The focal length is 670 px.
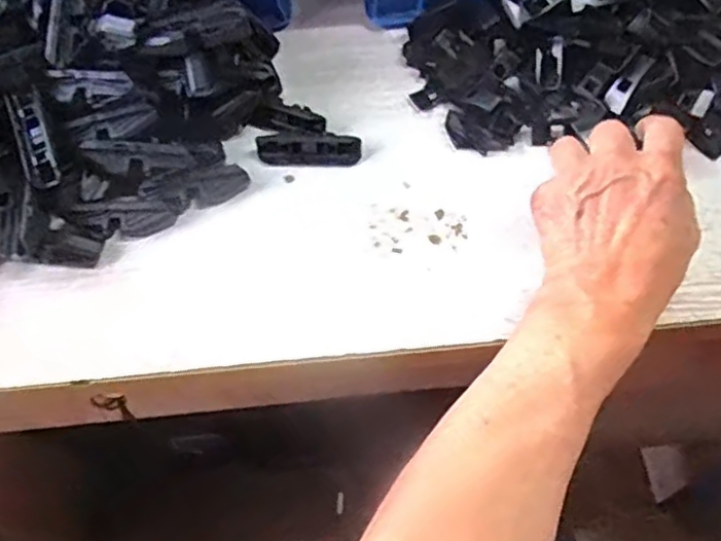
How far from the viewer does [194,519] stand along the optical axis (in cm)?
102.5

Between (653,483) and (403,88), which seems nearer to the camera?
(403,88)

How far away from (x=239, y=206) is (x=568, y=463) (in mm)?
274

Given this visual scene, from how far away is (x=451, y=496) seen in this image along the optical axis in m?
0.30

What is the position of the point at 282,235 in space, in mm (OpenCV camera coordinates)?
(-54, -24, 458)

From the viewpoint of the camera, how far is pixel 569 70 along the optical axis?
470 millimetres

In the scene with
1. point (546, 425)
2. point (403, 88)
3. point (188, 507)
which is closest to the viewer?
point (546, 425)

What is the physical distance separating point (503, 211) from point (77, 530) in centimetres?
82.7

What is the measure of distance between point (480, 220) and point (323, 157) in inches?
4.75

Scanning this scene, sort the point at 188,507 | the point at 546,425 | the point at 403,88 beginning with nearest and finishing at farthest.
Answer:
the point at 546,425 < the point at 403,88 < the point at 188,507

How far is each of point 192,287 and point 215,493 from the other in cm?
68.1

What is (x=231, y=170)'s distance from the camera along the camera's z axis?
0.46 metres

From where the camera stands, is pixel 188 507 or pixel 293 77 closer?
pixel 293 77

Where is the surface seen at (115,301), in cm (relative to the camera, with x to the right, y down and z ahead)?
(-15.9, 2.0, 43.4)

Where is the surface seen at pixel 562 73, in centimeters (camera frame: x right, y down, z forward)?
(14.3, -13.9, 47.3)

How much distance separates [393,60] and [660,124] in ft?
0.71

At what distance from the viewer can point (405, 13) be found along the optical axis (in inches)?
21.09

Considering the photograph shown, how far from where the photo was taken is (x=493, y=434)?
1.042 feet

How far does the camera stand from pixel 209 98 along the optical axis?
0.46 meters

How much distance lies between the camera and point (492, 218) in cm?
44.1

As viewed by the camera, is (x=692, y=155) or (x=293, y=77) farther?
(x=293, y=77)

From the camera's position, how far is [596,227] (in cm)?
37.3

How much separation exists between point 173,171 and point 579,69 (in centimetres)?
28.9
